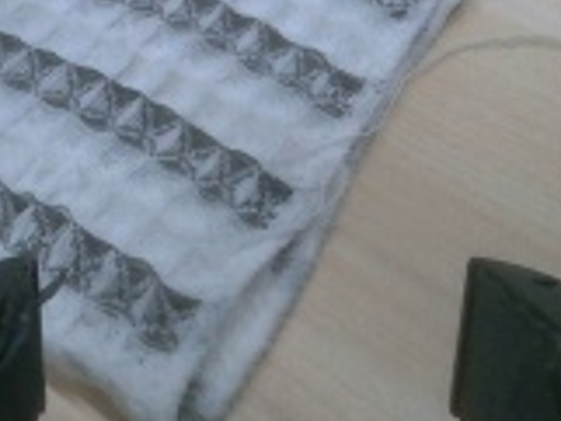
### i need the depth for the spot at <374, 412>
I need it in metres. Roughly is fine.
I'd say 0.14 metres.

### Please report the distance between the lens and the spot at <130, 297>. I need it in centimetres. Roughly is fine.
Close to 15 centimetres.

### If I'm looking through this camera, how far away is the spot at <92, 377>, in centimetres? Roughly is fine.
Around 14 centimetres.

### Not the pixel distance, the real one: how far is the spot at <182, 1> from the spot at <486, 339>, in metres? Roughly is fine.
It comes to 0.12 metres.

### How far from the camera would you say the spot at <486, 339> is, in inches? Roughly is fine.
4 inches, roughly.

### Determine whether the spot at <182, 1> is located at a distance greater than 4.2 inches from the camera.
Yes.

